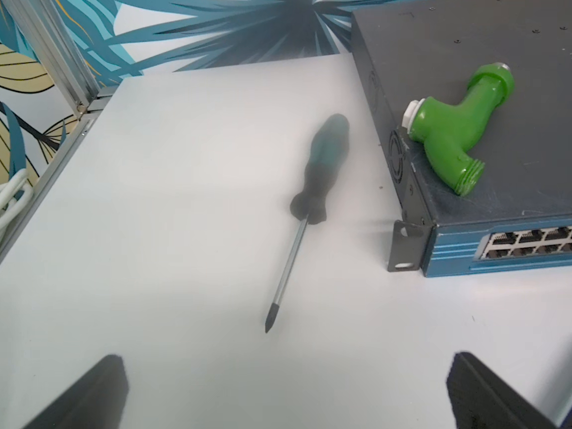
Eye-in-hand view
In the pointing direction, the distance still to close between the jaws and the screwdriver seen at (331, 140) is 7.0 in.
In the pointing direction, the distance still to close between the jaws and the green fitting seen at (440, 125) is 4.9 in.
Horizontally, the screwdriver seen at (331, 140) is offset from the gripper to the right.
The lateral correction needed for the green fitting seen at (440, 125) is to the right.
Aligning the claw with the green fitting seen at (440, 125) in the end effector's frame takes 3.6 in to the right and 1.0 in up.
